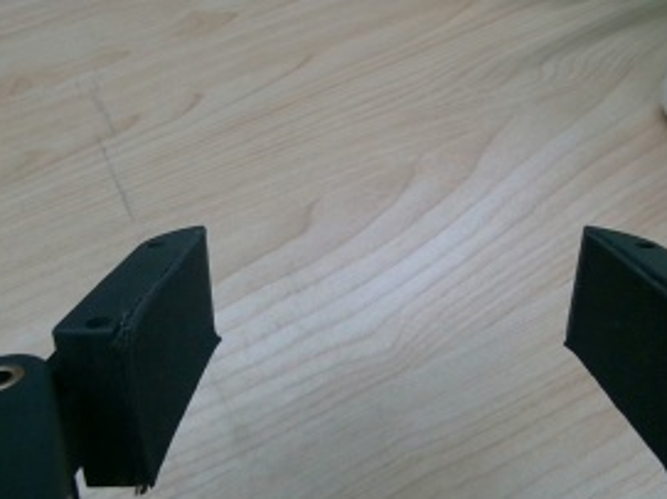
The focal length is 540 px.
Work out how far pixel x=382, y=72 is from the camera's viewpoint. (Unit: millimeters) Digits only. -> 283
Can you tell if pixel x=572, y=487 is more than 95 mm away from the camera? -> Yes
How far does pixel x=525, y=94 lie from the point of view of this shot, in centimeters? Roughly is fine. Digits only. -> 27
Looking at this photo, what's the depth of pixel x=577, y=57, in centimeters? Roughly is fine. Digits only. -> 29
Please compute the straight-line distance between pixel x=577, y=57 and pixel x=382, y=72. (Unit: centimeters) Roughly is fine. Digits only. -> 11
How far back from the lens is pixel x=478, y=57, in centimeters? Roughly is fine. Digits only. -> 29
